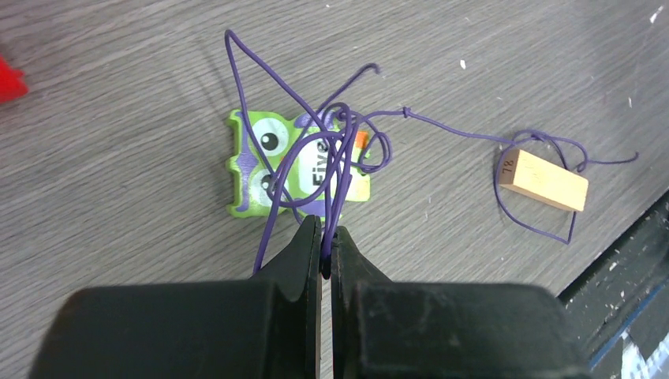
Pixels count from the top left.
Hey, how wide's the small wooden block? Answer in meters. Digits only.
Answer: 0.027
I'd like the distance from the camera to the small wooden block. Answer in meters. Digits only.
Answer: 0.228
